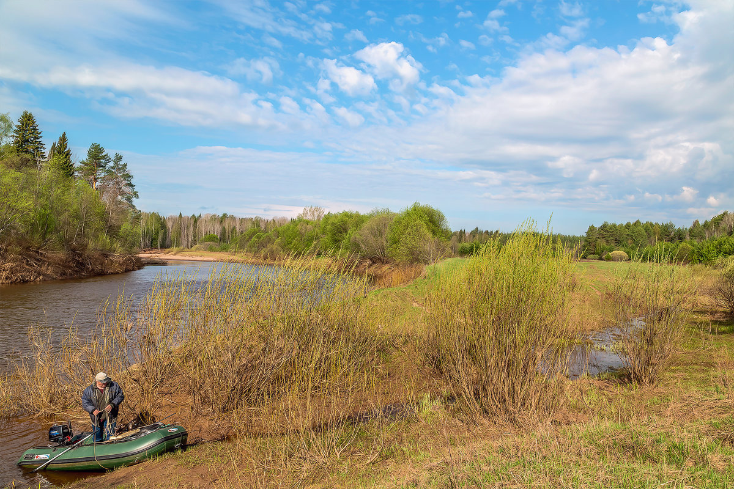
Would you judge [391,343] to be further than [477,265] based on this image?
Yes

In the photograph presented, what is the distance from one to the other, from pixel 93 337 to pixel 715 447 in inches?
438

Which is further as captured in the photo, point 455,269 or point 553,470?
point 455,269

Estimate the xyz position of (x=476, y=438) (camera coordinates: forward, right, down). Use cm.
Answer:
(607, 169, 299)

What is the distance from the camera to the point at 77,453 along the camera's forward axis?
23.1ft

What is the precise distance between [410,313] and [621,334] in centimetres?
694

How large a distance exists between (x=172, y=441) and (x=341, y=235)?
172 feet

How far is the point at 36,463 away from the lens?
694cm

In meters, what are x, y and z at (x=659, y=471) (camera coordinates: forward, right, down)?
(4.00, 2.96, 2.30)

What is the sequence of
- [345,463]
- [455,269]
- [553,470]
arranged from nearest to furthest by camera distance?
[553,470] < [345,463] < [455,269]

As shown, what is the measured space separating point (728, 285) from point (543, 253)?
48.7 ft

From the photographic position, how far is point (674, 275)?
366 inches

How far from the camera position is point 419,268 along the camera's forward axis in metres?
33.9

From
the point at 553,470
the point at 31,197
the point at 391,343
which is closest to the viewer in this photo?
the point at 553,470

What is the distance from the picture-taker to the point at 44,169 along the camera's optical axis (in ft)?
125

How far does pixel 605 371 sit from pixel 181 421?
11.3m

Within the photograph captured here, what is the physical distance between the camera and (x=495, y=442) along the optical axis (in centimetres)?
541

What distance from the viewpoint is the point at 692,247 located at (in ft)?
104

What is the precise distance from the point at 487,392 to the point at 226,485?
419 centimetres

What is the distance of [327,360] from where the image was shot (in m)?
8.59

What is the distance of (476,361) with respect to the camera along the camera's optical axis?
6398 millimetres

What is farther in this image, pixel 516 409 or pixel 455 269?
pixel 455 269

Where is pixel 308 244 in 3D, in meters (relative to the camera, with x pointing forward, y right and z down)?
(56.59, -8.37, -0.04)
